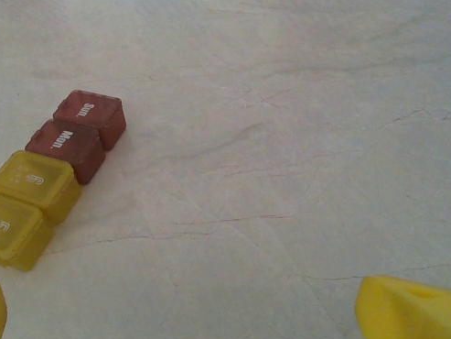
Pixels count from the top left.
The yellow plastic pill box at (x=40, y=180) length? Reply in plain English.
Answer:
Roughly 0.044m at its longest.
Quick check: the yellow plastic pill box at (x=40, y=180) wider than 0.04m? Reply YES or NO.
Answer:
NO
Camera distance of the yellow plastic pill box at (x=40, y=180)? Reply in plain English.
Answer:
Estimated at 0.190m.
